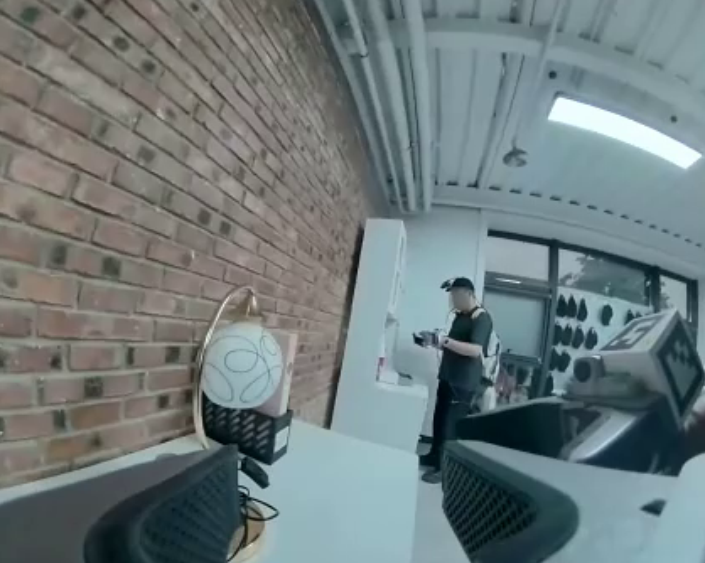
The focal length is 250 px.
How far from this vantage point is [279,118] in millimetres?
829

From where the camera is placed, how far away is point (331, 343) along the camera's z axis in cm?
158.7

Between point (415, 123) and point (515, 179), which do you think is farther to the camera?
point (515, 179)

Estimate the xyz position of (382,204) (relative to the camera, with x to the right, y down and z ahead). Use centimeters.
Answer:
(29.5, -77.0, 254.6)

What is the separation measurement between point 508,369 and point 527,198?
1940mm

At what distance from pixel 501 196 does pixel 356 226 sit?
1.905 meters

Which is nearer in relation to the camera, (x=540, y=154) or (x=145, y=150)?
(x=145, y=150)

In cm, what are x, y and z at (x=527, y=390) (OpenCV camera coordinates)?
(203.3, 117.2, 244.7)

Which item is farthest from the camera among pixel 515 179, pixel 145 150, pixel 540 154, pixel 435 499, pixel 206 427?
pixel 515 179

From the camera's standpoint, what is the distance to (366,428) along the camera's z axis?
150.9 cm

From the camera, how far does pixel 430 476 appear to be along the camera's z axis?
1604 mm

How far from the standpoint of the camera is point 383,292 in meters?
1.690

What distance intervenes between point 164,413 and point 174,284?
32.2cm

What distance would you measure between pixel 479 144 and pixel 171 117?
2414 mm

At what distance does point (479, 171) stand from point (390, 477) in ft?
9.302

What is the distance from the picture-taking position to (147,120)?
39.8 centimetres

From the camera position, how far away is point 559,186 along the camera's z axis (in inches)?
90.08

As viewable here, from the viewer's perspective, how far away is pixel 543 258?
9.025 feet

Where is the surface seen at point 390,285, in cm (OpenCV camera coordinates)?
(25.2, 2.5, 169.3)

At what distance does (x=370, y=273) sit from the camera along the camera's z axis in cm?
173.5

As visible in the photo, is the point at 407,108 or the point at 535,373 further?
the point at 535,373

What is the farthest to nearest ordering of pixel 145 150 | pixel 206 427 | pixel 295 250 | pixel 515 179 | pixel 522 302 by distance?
1. pixel 522 302
2. pixel 515 179
3. pixel 295 250
4. pixel 206 427
5. pixel 145 150

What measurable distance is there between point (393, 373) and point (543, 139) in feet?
7.660
